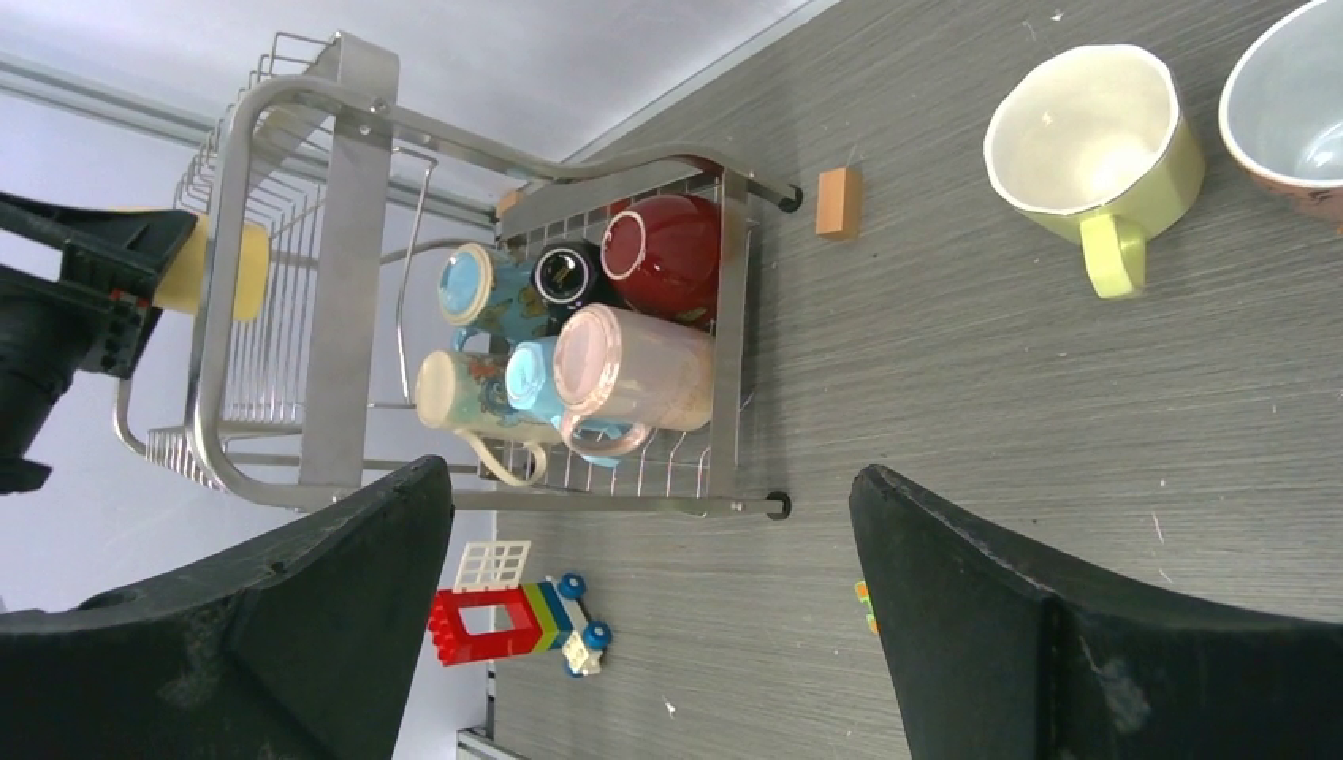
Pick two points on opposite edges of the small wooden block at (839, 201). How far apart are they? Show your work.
Actual size ≈ 5.5 cm
Edges: (837, 240), (841, 169)
Size in pixels = √((841 − 837)² + (240 − 169)²) = 71 px
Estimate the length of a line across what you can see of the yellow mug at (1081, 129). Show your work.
Actual size ≈ 10.7 cm
Edges: (1028, 75), (1172, 222)
Size in pixels = √((1172 − 1028)² + (222 − 75)²) = 206 px
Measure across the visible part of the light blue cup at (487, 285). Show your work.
Actual size ≈ 9.8 cm
Edges: (476, 244), (502, 337)
Size in pixels = √((502 − 476)² + (337 − 244)²) = 97 px
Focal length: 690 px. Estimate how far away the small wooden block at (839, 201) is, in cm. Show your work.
Depth = focal length × actual size ÷ size in pixels = 690 × 5.5 ÷ 71 = 53.5 cm
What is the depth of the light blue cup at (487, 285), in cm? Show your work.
Depth = focal length × actual size ÷ size in pixels = 690 × 9.8 ÷ 97 = 69.7 cm
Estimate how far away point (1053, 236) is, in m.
0.43
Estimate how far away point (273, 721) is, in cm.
8.0
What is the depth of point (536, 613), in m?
0.70
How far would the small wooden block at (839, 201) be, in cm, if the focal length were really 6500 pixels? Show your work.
Depth = focal length × actual size ÷ size in pixels = 6500 × 5.5 ÷ 71 = 503.5 cm
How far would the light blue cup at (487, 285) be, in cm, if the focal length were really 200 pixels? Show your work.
Depth = focal length × actual size ÷ size in pixels = 200 × 9.8 ÷ 97 = 20.2 cm
